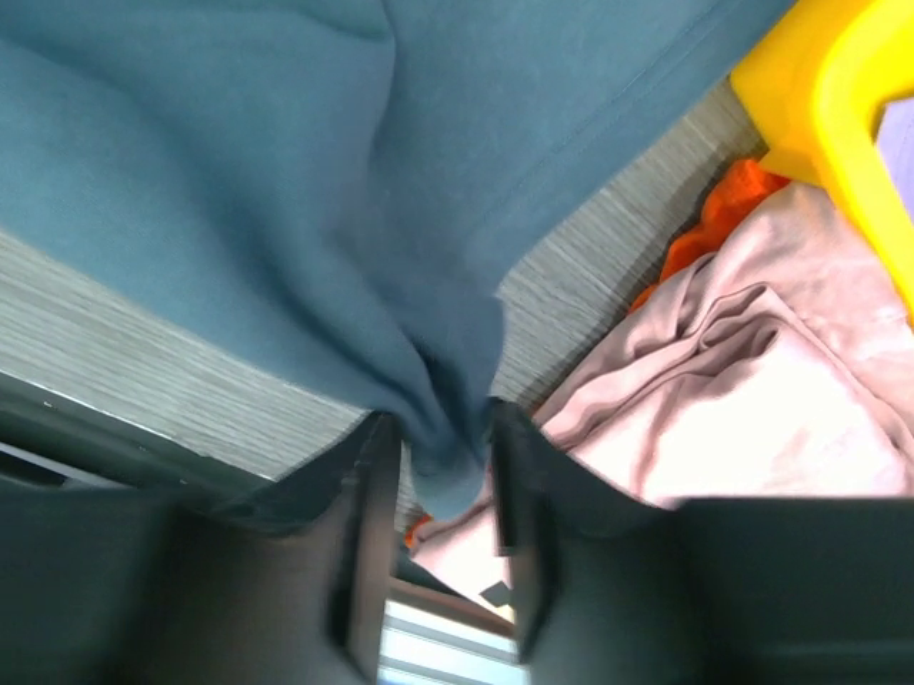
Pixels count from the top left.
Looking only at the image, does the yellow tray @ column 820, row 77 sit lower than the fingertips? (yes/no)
No
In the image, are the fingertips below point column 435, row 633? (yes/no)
No
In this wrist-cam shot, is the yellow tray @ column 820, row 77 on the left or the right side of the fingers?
Right
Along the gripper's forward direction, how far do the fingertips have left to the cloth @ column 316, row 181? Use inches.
~2.8 in
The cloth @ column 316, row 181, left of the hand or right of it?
Left
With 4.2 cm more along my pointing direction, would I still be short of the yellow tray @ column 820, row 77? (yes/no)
Yes
